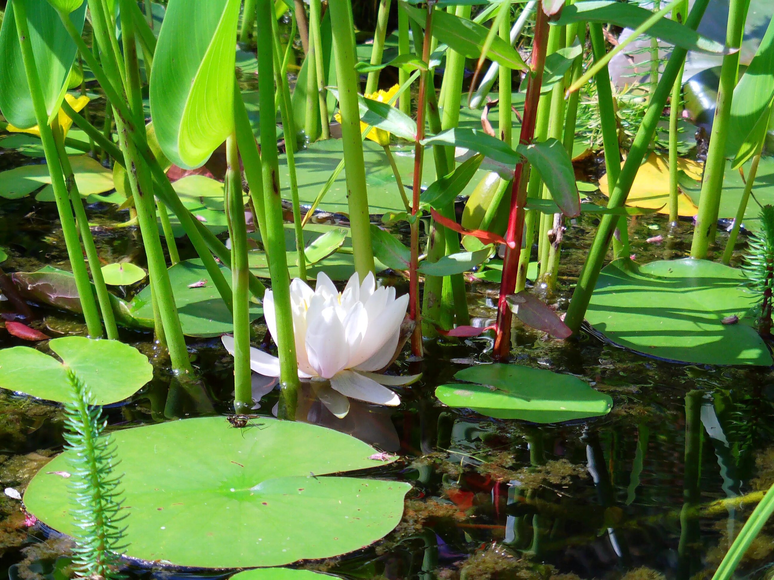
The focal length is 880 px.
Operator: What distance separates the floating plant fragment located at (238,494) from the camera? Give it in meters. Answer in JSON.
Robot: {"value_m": 0.489}
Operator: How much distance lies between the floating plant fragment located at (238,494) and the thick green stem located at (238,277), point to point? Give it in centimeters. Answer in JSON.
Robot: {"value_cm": 12.9}
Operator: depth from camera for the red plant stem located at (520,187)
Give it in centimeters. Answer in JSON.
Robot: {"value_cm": 59.5}
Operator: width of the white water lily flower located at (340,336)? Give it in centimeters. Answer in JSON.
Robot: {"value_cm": 11.7}
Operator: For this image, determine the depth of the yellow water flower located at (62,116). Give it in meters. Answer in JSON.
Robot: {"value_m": 0.798}
